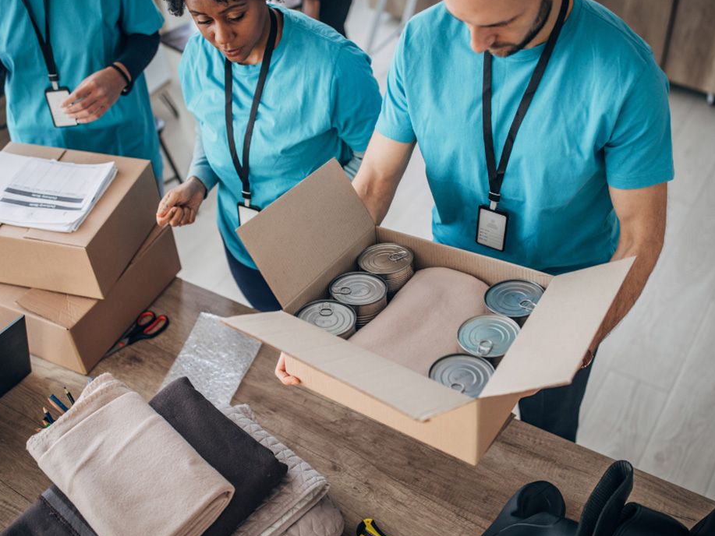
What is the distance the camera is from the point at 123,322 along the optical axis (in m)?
1.59

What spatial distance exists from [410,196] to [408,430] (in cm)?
246

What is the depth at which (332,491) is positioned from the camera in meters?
1.28

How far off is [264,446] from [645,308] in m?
2.00

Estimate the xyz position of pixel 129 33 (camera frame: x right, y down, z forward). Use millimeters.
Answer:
(-661, -680, 2058)

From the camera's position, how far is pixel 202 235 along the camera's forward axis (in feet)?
10.8

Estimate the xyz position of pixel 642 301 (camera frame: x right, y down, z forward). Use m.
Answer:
(1.12, 0.13, 2.79)

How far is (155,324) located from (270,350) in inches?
11.4

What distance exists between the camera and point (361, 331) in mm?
1183

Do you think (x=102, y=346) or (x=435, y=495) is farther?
(x=102, y=346)

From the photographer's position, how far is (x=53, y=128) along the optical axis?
205 cm

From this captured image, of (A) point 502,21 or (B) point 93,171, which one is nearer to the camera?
(A) point 502,21

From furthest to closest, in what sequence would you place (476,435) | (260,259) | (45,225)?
(45,225) > (260,259) > (476,435)

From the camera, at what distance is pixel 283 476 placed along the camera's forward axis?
1.18 metres

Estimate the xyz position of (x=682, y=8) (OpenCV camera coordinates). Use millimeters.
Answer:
(1626, -1300, 3579)

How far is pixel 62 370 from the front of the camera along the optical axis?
1530 millimetres

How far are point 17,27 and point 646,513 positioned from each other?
186 cm

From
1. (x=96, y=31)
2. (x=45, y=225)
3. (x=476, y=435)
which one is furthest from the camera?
(x=96, y=31)

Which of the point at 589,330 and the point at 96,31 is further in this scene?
the point at 96,31

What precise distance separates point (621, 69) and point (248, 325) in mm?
747

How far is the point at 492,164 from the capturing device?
1366 millimetres

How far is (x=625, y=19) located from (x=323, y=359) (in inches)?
133

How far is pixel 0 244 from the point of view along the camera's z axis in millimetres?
1467
